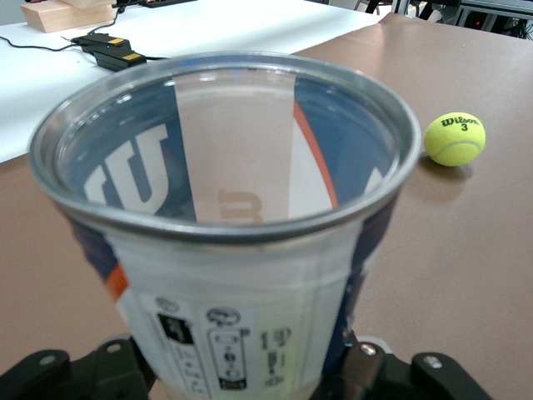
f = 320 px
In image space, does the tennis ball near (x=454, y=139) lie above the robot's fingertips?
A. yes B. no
A

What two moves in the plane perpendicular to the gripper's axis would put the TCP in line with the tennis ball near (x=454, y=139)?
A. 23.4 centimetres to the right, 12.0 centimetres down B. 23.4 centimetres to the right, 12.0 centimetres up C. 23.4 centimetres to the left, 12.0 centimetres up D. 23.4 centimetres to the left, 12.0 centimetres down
B

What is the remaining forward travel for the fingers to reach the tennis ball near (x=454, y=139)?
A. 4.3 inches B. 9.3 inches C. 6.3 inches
B

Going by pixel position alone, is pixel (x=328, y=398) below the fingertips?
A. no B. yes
B

